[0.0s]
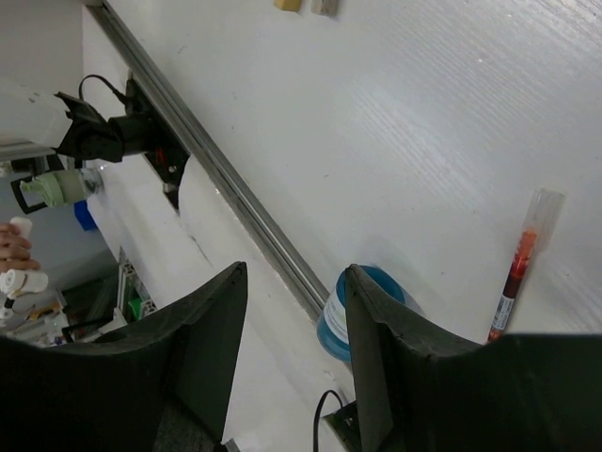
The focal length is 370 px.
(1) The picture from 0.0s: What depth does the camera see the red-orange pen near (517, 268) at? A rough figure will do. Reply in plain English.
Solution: It's roughly 26 cm from the lens.
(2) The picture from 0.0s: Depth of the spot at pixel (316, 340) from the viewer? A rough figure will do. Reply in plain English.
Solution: The spot at pixel (316, 340) sits about 46 cm away.
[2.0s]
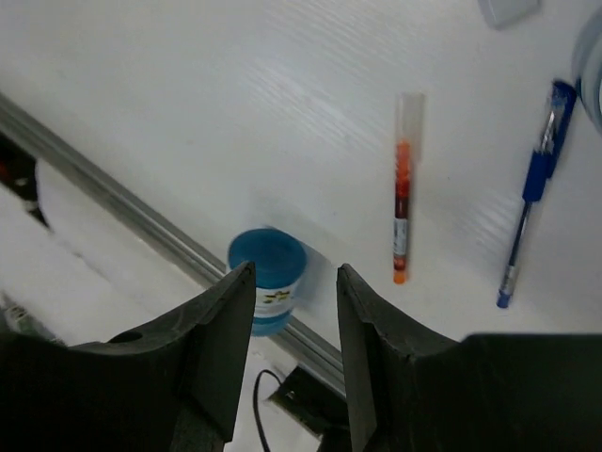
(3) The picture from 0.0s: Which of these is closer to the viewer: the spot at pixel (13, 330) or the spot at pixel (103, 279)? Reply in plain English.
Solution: The spot at pixel (13, 330), I think.
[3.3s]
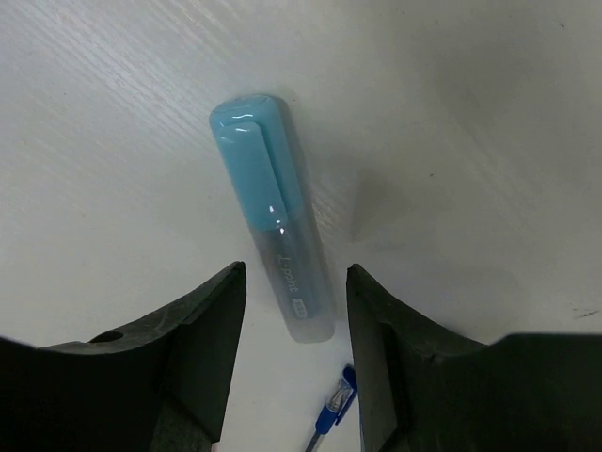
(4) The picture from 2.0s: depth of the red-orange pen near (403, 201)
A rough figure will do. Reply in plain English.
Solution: The red-orange pen near (403, 201) sits about 25 cm away.
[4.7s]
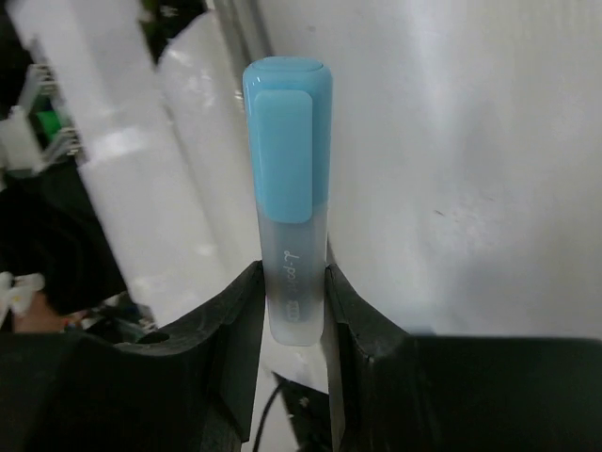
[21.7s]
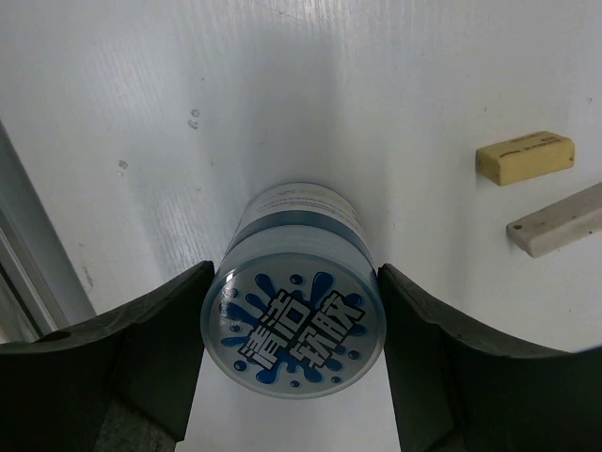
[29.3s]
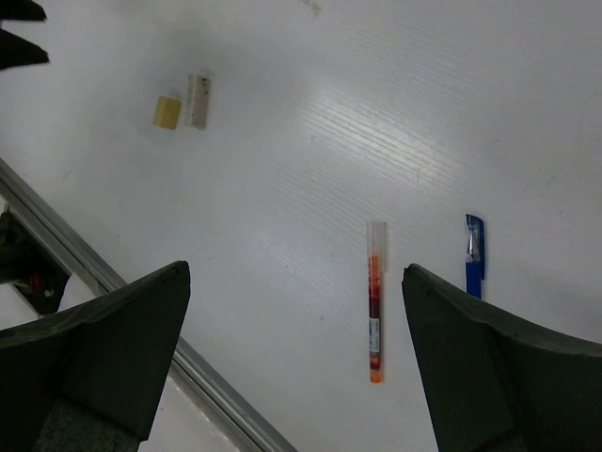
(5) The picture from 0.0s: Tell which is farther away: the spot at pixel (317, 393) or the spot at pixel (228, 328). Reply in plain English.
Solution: The more distant is the spot at pixel (317, 393).
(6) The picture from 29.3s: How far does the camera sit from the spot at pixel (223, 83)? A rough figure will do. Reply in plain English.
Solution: Somewhere near 39 cm.
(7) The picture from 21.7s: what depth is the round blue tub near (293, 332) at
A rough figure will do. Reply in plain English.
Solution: Depth: 12 cm.
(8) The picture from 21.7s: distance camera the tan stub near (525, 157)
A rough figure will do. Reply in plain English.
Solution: Maybe 16 cm.
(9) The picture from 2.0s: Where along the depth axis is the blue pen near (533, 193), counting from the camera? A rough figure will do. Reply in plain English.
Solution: 21 cm or so.
